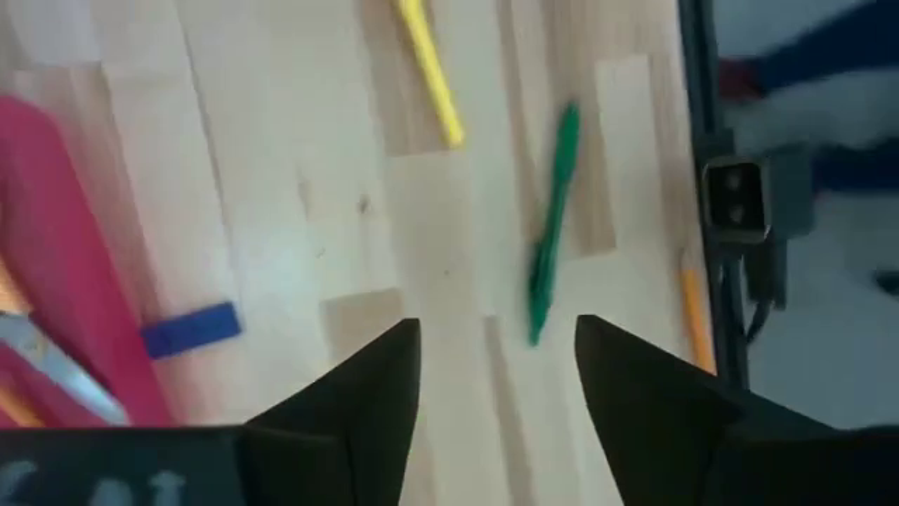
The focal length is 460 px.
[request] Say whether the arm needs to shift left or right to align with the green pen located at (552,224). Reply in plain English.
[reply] Easy: right.
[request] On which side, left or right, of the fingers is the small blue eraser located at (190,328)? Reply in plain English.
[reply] Pretty sure it's left.
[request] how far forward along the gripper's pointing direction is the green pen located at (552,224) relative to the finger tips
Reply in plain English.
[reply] About 15.2 centimeters along the axis.
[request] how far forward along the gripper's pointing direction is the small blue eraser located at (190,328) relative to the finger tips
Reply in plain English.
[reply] Roughly 12.4 centimeters.
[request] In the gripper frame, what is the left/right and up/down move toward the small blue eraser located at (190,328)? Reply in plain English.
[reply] It's 15.6 centimeters to the left and 6.6 centimeters down in the gripper's frame.
